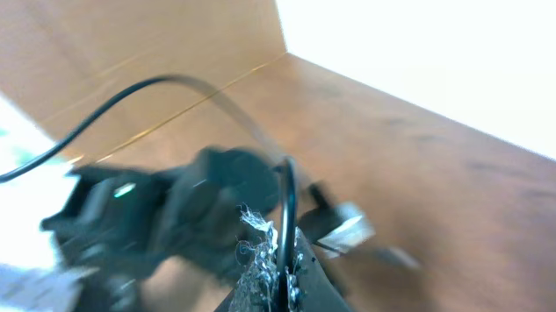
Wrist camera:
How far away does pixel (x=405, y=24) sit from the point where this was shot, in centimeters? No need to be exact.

Roughly 60 cm.

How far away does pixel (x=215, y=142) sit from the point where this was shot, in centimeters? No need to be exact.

Roughly 78 cm.

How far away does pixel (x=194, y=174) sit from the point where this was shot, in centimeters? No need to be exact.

Roughly 20 cm.

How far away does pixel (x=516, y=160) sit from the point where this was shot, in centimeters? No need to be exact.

Roughly 52 cm.

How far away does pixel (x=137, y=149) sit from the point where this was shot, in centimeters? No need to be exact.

Roughly 84 cm.

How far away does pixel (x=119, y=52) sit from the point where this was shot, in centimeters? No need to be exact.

Roughly 74 cm.

